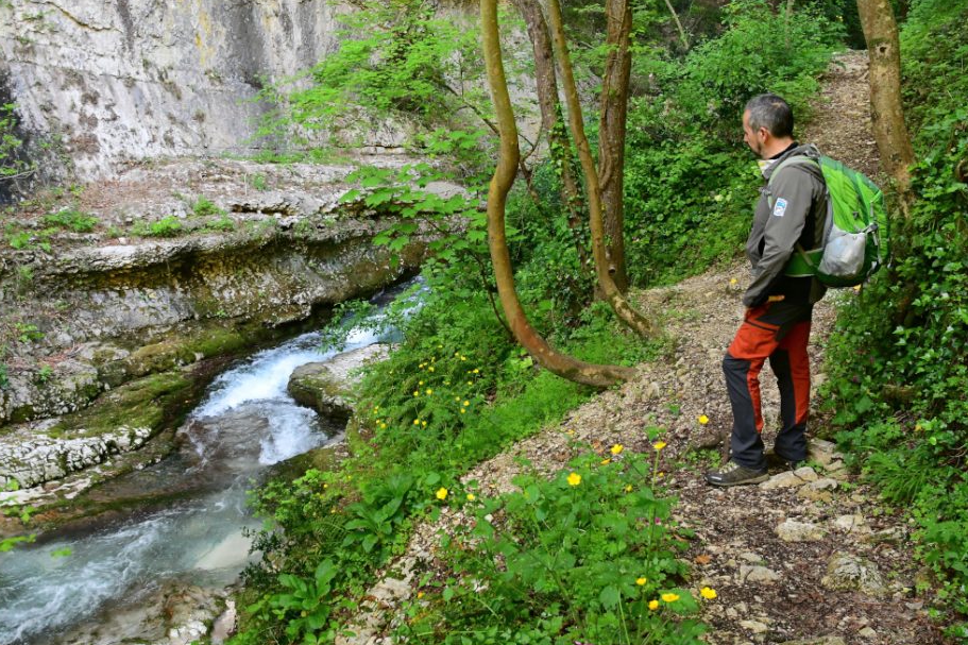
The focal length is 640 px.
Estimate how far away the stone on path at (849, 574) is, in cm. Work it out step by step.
Opposite edges: (821, 579), (886, 589)
Physical size: about 31.6 cm
Apparent size = sqrt((886 - 821)^2 + (589 - 579)^2) = 66 px
Distance from the camera = focal length * physical size / apparent size = 640 * 31.6 / 66 = 306.4 cm
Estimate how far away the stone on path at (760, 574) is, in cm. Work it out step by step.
Opposite edges: (737, 573), (779, 577)
Physical size: about 21.2 cm
Apparent size = sqrt((779 - 737)^2 + (577 - 573)^2) = 42 px
Distance from the camera = focal length * physical size / apparent size = 640 * 21.2 / 42 = 323.0 cm
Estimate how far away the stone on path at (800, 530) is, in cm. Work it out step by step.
Opposite edges: (774, 530), (826, 532)
Physical size: about 28.1 cm
Apparent size = sqrt((826 - 774)^2 + (532 - 530)^2) = 52 px
Distance from the camera = focal length * physical size / apparent size = 640 * 28.1 / 52 = 345.8 cm
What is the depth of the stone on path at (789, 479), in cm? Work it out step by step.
Opposite edges: (760, 487), (815, 471)
Physical size: about 35.1 cm
Apparent size = sqrt((815 - 760)^2 + (487 - 471)^2) = 57 px
Distance from the camera = focal length * physical size / apparent size = 640 * 35.1 / 57 = 394.1 cm
